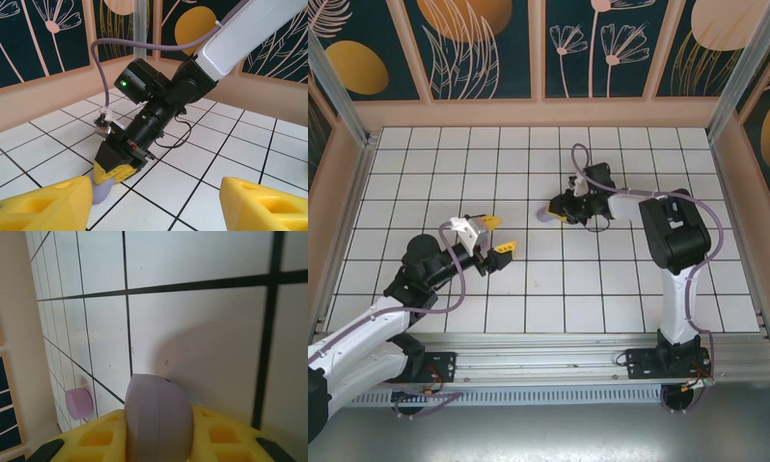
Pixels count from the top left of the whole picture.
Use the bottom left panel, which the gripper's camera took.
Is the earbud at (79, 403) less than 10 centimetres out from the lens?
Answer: No
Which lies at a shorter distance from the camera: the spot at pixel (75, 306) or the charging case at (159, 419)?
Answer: The charging case at (159, 419)
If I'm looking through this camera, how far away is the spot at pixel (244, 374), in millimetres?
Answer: 78 millimetres
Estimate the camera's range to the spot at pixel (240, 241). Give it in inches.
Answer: 2.8 inches
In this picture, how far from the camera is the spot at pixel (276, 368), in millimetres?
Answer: 68 millimetres
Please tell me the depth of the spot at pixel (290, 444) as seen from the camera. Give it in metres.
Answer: 0.069 metres
